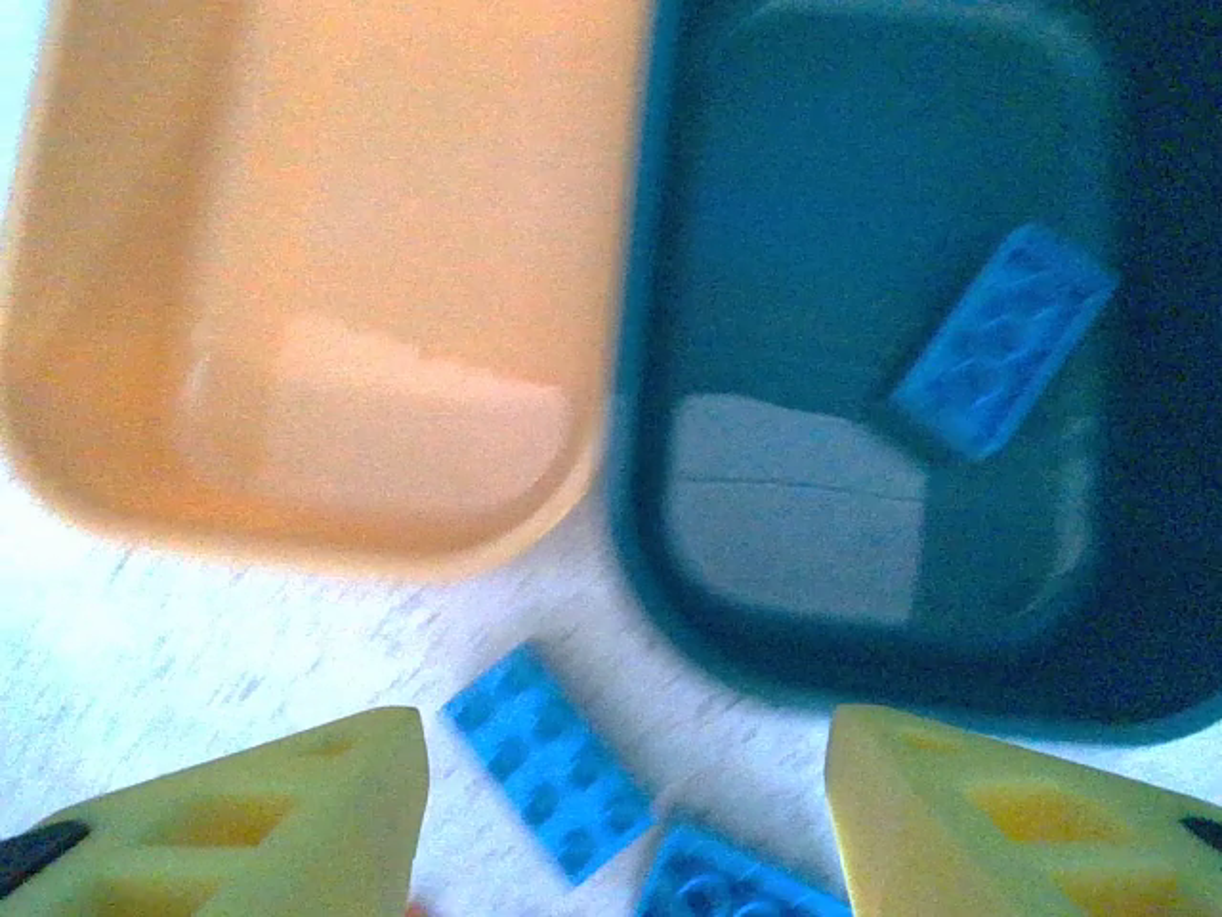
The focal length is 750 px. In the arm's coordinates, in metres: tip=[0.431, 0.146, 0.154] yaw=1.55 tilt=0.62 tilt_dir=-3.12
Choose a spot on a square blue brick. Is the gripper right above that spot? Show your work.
Square blue brick: pixel (566, 784)
Where the gripper would land: (635, 649)
Offset right in the image ≈ -0.020 m
Offset up in the image ≈ -0.036 m
Image right, in the arm's axes = (cos(yaw), sin(yaw)) = (cos(1.55), sin(1.55)) = (0.021, 1.000)
Image up, in the arm's axes = (-sin(yaw), cos(yaw)) = (-1.000, 0.021)
Move = offset right × image right + offset up × image up = -0.020 × (0.021, 1.000) + (-0.036) × (-1.000, 0.021) = (0.036, -0.021) m
Goal = tip + move = (0.431, 0.146) + (0.036, -0.021) = (0.467, 0.125) m
Length of the move = √(0.036² + (-0.021)²) = 0.042 m
Lined up (within 0.02 m)? 0.042 ≥ 0.02, so no
